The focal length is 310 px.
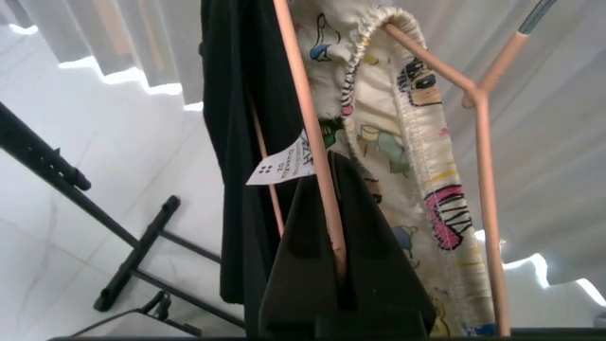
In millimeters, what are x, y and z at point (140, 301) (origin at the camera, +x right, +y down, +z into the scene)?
(-499, 400, 921)

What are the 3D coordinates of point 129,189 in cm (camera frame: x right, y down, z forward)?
(-61.7, 6.6, 106.9)

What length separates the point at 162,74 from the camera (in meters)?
1.192

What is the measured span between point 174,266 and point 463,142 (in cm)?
94.5

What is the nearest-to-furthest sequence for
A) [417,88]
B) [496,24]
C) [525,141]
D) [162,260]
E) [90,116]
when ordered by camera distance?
[417,88] → [496,24] → [525,141] → [162,260] → [90,116]

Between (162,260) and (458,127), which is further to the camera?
(162,260)

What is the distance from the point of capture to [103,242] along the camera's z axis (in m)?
0.977

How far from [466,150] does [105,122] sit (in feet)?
4.140

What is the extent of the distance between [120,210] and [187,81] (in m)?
0.523

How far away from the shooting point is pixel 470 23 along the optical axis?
0.572 metres

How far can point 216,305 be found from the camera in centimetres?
95.3

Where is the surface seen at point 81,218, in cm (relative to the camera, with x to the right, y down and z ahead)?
(-73.8, 15.6, 99.8)

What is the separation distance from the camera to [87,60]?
126.1cm

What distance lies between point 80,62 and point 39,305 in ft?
3.102

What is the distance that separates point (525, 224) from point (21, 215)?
1628mm

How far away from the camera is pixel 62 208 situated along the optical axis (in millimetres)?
999

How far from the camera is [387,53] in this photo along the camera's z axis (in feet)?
0.449

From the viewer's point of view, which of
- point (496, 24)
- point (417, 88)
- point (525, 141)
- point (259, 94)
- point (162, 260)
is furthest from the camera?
point (162, 260)

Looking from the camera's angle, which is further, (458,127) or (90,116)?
(90,116)

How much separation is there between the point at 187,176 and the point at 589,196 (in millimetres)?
1211

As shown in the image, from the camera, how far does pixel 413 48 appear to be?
127mm

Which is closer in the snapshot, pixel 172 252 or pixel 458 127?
pixel 458 127

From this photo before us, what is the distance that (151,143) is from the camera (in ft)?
3.792
